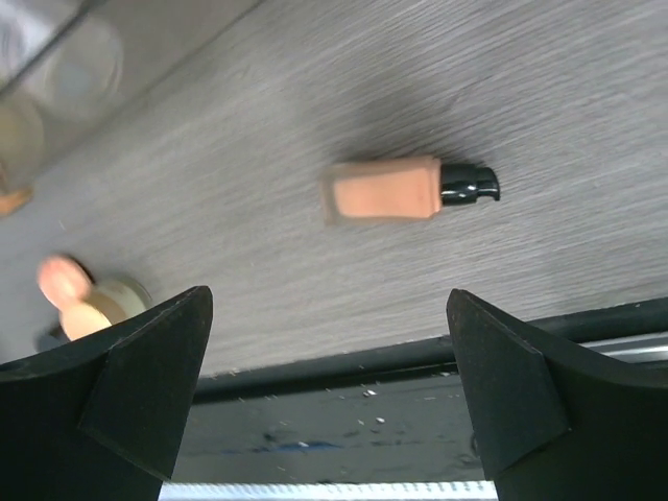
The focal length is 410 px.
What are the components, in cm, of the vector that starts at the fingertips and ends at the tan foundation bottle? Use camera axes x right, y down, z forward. [3.9, -5.2, 7.4]
